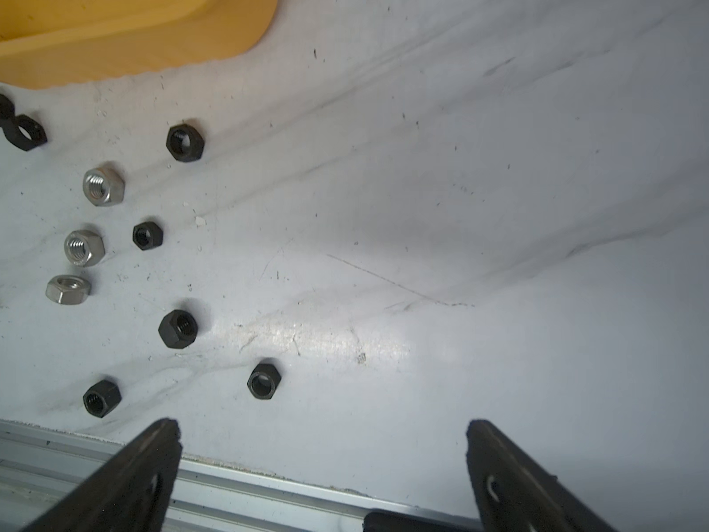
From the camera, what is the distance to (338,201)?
0.19 metres

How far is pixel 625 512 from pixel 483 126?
242 millimetres

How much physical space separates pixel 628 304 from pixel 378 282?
0.14 metres

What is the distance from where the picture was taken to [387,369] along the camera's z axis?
20.8cm

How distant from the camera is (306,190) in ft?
0.64

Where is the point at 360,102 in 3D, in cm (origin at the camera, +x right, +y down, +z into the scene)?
(0.2, -9.4, 18.4)

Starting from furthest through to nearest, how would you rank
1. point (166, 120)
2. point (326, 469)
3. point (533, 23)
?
point (326, 469), point (166, 120), point (533, 23)

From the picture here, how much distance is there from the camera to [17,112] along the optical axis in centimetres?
20.4

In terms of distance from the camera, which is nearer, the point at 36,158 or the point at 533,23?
the point at 533,23

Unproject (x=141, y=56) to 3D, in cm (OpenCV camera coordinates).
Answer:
(-12.5, -11.4, 16.1)

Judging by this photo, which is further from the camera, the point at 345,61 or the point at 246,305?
the point at 246,305

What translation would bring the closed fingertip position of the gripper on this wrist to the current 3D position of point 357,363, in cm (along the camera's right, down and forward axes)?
(1.1, 1.3, 11.4)

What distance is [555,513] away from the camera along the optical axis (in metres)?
0.07

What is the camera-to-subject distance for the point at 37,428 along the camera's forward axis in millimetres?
246

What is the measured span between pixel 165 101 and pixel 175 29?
7.4 cm

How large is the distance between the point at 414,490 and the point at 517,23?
0.28 meters

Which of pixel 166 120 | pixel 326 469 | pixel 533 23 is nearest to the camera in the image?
pixel 533 23

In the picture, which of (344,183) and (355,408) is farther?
(355,408)

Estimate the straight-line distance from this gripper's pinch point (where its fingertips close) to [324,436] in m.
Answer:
0.14

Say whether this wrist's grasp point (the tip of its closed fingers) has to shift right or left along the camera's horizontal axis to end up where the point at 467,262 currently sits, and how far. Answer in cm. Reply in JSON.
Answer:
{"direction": "right", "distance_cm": 7.8}

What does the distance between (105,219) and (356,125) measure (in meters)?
0.20

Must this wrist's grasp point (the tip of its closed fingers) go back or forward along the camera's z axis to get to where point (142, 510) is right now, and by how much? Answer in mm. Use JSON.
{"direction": "back", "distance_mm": 21}

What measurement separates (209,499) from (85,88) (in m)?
0.32

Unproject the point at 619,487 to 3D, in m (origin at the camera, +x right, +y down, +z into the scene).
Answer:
(0.165, 0.130, 0.205)

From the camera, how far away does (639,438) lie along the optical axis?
200mm

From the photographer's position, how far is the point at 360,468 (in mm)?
221

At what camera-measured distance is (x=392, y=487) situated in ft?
0.72
